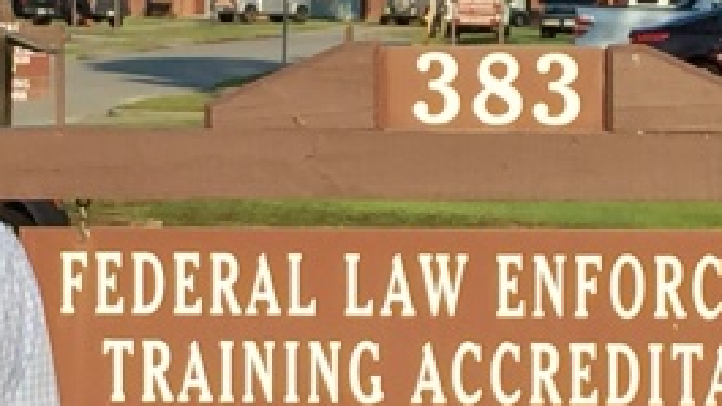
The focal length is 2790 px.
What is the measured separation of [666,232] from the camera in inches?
207

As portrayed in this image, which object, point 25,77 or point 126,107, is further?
point 126,107

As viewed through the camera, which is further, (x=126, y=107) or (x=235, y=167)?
(x=126, y=107)

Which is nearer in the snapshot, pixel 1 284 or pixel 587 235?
pixel 1 284

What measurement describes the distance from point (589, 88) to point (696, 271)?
413 mm

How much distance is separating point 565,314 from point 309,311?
1.57 feet

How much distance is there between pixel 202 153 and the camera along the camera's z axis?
5357 mm

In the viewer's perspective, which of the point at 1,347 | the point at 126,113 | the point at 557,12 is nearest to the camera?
the point at 1,347

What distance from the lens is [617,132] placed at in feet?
17.3

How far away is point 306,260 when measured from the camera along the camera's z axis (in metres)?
5.23

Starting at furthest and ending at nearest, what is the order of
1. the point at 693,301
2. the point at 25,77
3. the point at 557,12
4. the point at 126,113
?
the point at 557,12
the point at 126,113
the point at 25,77
the point at 693,301

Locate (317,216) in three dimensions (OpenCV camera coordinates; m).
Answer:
(-0.34, 0.11, 21.61)

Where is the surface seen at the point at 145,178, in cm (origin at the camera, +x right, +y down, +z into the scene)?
(-41, -5, 541)

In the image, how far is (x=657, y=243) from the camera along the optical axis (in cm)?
518

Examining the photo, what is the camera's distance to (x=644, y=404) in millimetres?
5207

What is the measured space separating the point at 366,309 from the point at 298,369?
174 mm

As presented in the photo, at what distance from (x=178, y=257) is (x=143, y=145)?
256mm

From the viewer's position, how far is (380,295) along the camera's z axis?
17.1 feet

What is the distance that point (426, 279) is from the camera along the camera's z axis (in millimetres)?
5221

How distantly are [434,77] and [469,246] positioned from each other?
1.14 ft

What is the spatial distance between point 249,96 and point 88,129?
316 mm

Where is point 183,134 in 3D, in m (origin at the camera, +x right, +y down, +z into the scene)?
(-0.34, -0.13, 5.37)

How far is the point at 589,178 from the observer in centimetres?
526
